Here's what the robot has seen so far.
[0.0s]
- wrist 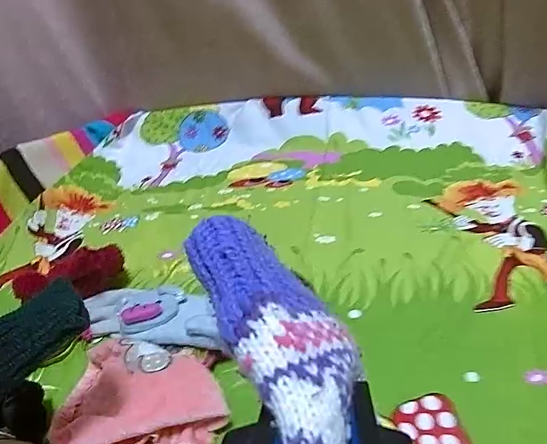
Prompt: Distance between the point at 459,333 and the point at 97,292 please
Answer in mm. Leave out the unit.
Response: 361

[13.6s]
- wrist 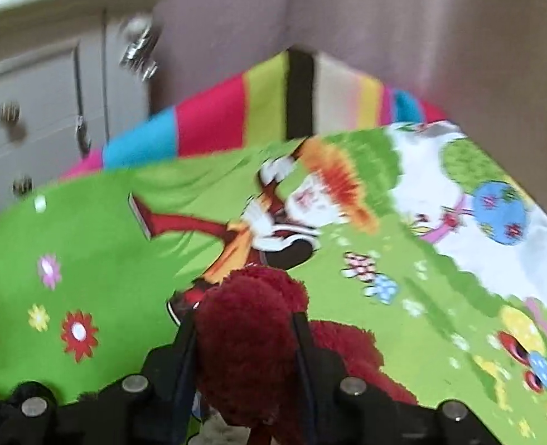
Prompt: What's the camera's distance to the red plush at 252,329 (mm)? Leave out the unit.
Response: 91

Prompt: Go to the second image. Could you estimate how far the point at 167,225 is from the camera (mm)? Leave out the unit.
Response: 275

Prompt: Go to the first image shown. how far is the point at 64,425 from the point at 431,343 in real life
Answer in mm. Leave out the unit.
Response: 307

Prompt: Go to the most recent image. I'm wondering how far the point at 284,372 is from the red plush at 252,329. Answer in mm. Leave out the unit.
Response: 17

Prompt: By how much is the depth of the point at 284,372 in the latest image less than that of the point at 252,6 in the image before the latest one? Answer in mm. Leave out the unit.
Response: 538

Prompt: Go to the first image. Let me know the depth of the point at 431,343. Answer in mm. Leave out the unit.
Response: 333

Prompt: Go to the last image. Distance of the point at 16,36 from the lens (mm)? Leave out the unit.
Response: 249

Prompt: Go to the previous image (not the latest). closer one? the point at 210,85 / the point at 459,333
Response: point at 459,333

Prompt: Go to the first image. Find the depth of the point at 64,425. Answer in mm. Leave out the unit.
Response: 289

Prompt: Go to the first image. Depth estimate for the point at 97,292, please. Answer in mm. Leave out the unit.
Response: 436

